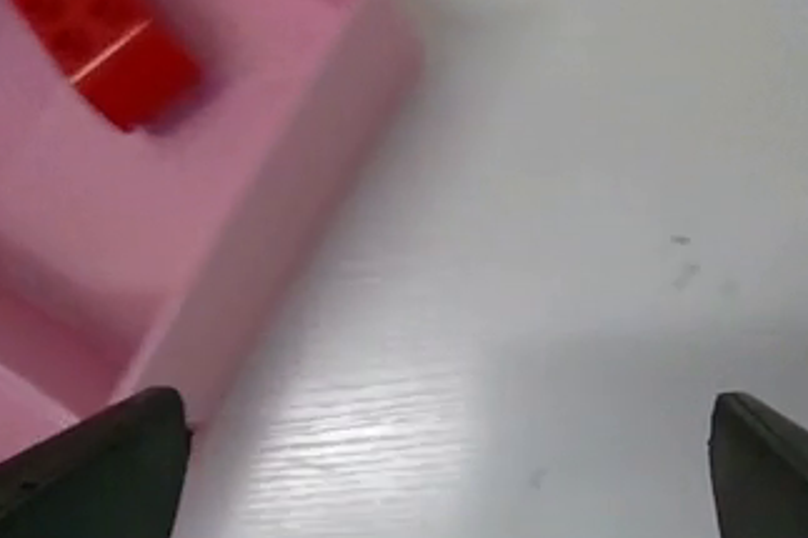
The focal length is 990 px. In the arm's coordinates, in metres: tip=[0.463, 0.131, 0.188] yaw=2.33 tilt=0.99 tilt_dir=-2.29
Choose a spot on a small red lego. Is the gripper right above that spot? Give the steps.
Small red lego: at (86, 8)
Going straight down, the gripper lands at: (545, 408)
Offset right in the picture ≈ -0.138 m
Offset up in the picture ≈ 0.124 m
Picture right, in the arm's axes = (cos(yaw), sin(yaw)) = (cos(2.33), sin(2.33)) = (-0.688, 0.725)
Picture up, in the arm's axes = (-sin(yaw), cos(yaw)) = (-0.725, -0.688)
Move = offset right · picture right + offset up · picture up = -0.138 · (-0.688, 0.725) + 0.124 · (-0.725, -0.688) = (0.005, -0.185) m
Goal = tip + move = (0.463, 0.131) + (0.005, -0.185) = (0.468, -0.054) m
Distance to move = √(0.005² + (-0.185)²) = 0.185 m
Lined up (within 0.02 m)? 0.185 ≥ 0.02, so no
